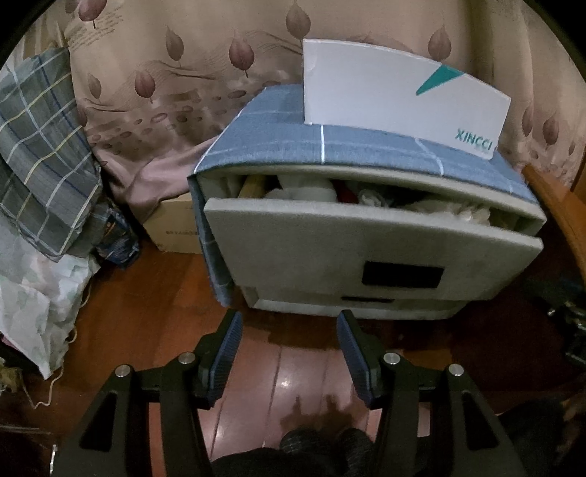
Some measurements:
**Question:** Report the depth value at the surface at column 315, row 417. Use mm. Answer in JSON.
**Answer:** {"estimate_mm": 375}

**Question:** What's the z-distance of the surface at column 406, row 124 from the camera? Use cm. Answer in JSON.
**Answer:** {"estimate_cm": 24.3}

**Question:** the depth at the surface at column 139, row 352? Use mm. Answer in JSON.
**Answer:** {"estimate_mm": 494}

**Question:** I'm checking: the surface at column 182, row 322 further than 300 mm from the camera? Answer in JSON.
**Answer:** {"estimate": true}

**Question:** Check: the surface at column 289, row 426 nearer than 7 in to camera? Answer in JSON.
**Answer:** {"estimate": false}

